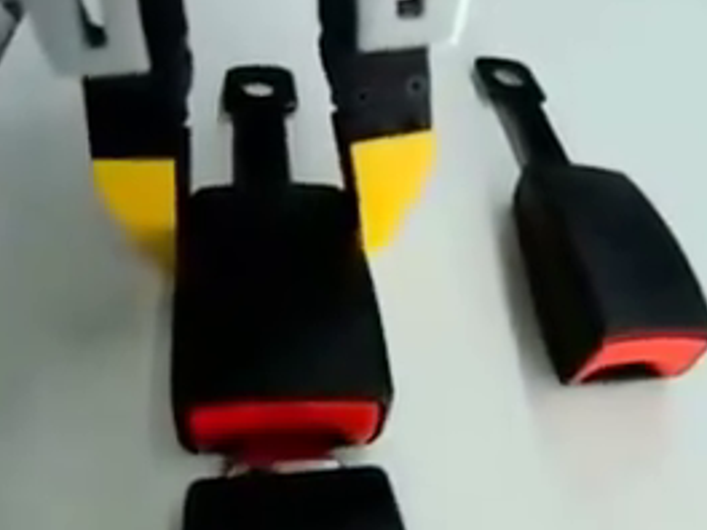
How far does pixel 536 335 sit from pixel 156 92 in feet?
0.42

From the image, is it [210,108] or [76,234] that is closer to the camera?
[76,234]

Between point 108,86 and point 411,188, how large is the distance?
0.08m

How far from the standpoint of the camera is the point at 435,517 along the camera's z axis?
13.3cm

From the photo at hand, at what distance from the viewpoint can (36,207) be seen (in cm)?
17.3

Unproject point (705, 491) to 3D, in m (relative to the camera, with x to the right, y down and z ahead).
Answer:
(0.116, 0.066, 0.145)

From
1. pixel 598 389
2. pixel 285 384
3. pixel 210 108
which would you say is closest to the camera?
pixel 285 384

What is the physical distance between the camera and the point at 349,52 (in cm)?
12.1

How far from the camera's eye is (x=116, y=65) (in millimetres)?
111

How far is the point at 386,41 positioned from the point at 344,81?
0.045 feet

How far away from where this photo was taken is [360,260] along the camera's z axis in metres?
0.14

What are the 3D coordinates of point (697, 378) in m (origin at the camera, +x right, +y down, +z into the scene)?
(0.121, 0.034, 0.168)

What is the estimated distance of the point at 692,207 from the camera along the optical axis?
0.716 feet

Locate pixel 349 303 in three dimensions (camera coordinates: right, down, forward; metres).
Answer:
(-0.001, 0.009, 0.132)

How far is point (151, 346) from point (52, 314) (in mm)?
34

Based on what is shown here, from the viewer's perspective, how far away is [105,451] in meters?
0.13

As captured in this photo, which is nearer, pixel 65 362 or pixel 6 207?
pixel 65 362

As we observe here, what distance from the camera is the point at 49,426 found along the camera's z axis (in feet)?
0.43

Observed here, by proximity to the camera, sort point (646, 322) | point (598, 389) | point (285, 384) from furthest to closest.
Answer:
point (598, 389) → point (646, 322) → point (285, 384)

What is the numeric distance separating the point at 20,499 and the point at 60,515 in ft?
0.04

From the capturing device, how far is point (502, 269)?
0.18 m

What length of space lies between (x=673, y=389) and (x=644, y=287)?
0.147 feet

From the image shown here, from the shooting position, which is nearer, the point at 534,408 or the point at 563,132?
the point at 534,408
